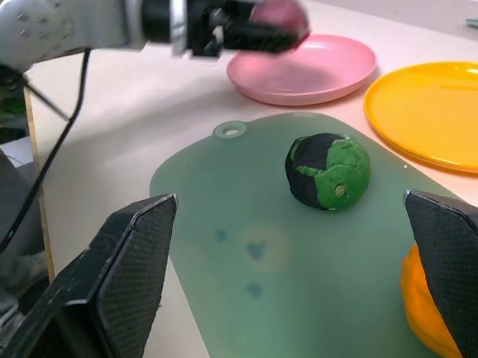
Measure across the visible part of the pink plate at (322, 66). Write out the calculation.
Actual size ≈ 18.1 cm
Edge pixels: (237, 88), (374, 54)
Apparent size = √((374 - 237)² + (88 - 54)²) = 141 px
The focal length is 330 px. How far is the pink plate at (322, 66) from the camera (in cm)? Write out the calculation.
Distance from the camera = focal length × actual size / apparent size = 330 × 18.1 / 141 = 42.4 cm
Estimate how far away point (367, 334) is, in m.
0.181
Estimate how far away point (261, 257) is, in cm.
23.0
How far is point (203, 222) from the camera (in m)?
0.262
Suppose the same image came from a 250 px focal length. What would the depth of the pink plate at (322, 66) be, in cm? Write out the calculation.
Distance from the camera = focal length × actual size / apparent size = 250 × 18.1 / 141 = 32.1 cm
